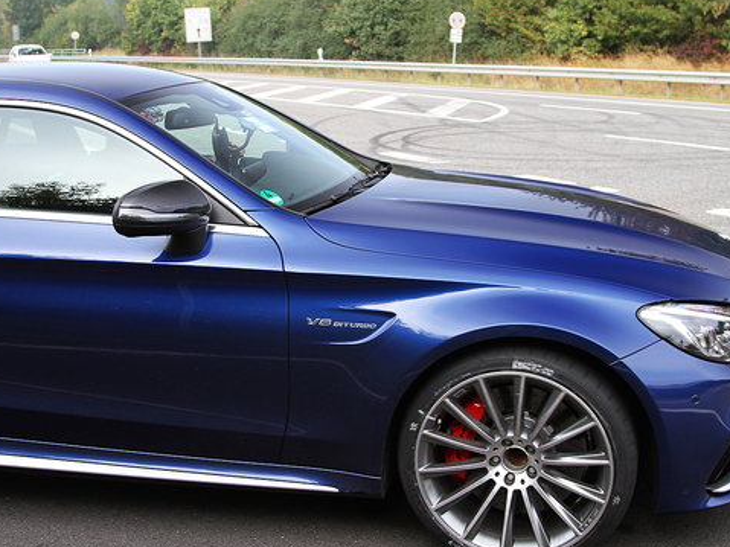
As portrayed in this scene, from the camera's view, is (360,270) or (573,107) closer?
(360,270)

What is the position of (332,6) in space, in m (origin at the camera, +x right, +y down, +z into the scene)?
(-2.01, -16.77, 52.34)

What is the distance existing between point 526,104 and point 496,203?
1592 centimetres

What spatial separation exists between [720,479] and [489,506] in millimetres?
710

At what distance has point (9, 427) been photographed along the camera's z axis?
2.86 meters

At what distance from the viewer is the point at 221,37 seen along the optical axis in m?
67.0

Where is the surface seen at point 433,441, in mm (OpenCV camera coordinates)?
(213, 520, 2604)

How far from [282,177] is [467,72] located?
25.2 m

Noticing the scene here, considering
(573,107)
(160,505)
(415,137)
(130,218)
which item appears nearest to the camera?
(130,218)

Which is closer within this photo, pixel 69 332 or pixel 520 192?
pixel 69 332

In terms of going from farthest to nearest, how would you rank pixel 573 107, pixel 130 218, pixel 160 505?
pixel 573 107, pixel 160 505, pixel 130 218

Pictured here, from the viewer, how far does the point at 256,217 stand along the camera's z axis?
2.69 meters

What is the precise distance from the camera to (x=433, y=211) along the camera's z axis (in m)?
2.98

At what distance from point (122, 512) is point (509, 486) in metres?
1.39

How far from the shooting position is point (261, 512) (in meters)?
3.00

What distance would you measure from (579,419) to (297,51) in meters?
53.7

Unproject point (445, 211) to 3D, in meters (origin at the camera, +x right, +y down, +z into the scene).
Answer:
(0.29, -0.22, 3.00)

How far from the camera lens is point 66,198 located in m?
2.84

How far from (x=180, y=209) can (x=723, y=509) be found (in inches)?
84.8

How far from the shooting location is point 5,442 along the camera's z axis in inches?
113

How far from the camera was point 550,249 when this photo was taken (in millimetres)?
2682

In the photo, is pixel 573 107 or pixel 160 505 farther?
pixel 573 107

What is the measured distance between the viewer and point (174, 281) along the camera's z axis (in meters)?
2.64
